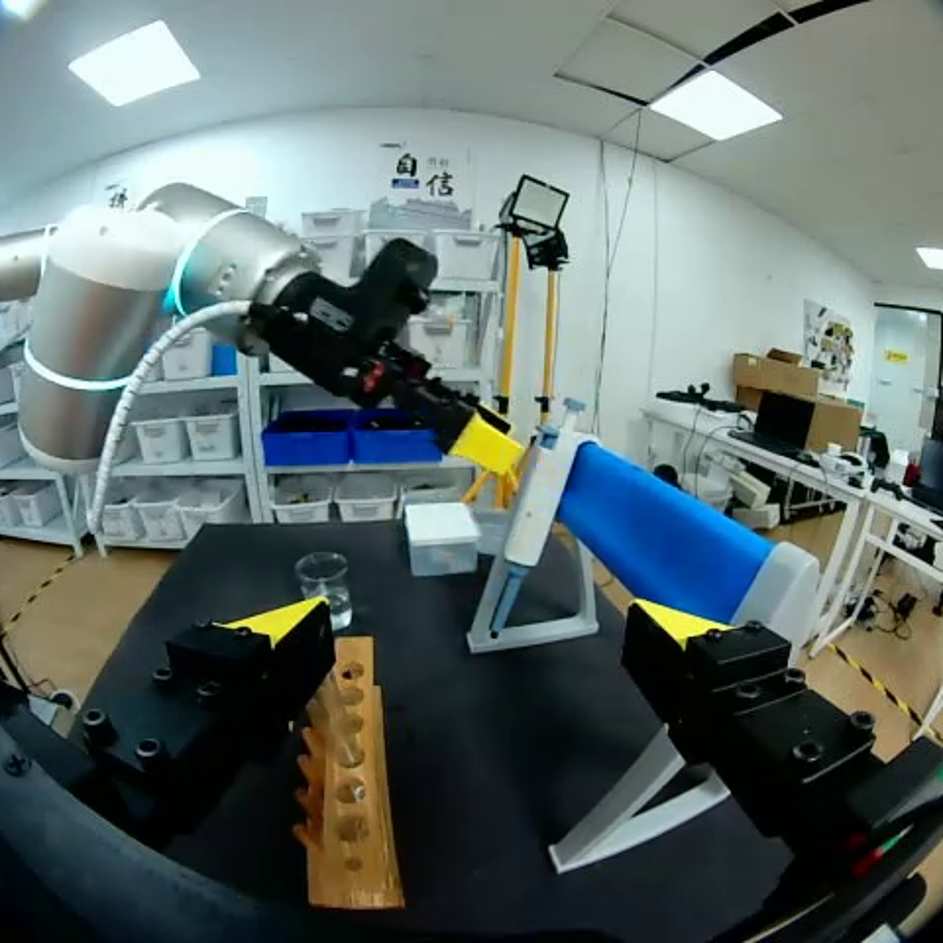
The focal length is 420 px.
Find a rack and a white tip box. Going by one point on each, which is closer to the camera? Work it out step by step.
Rack: at (346, 788), depth: about 19.5 cm
White tip box: at (443, 535), depth: about 60.5 cm
Comparison: 19.5 < 60.5
Answer: rack
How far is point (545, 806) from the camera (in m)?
0.251
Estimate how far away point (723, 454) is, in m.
2.788
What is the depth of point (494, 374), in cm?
193.6
